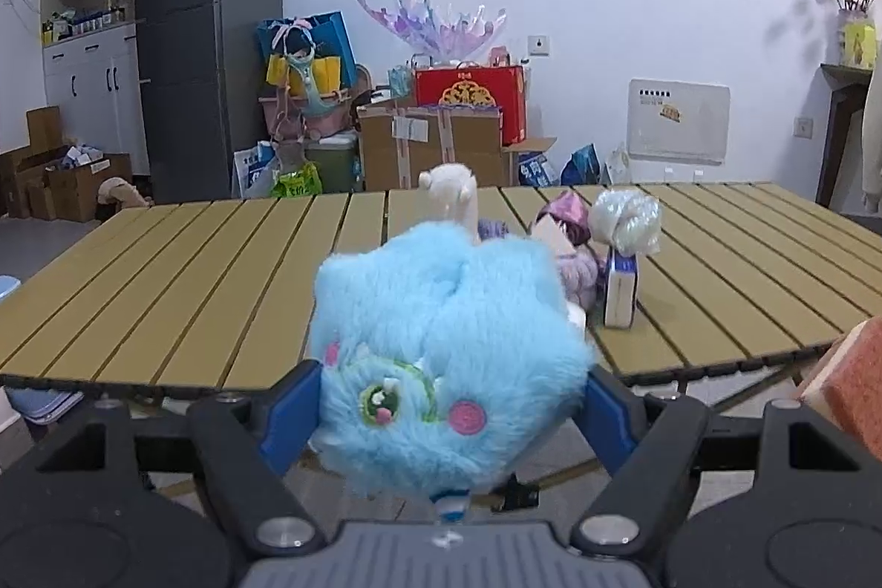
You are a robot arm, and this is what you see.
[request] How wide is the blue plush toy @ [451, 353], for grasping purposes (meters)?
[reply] 0.071 meters
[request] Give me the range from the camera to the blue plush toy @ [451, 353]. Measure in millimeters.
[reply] 137 millimeters
